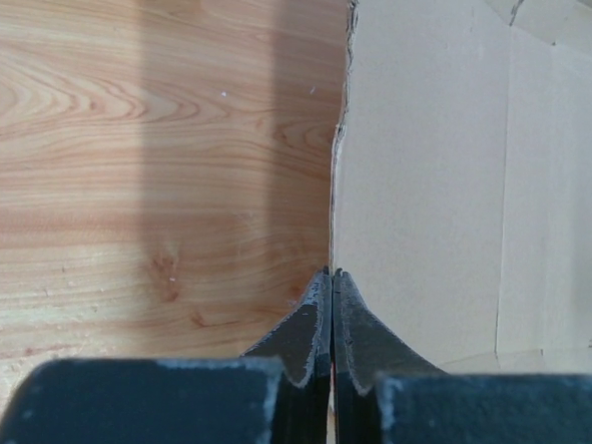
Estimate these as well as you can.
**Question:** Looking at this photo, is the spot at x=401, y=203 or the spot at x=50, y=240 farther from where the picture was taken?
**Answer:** It would be the spot at x=401, y=203.

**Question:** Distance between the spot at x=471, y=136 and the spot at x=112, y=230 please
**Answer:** Best guess: 25.4 centimetres.

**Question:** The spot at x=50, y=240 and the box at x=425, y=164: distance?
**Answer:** Approximately 23.1 centimetres.

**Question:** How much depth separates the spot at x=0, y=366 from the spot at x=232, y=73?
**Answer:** It's 8.0 centimetres farther away.

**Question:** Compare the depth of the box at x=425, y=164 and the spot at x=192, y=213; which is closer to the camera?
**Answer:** The spot at x=192, y=213 is closer.

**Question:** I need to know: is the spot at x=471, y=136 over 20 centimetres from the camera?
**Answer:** yes

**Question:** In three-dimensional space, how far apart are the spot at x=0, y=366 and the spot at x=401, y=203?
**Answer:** That's roughly 23.3 centimetres.

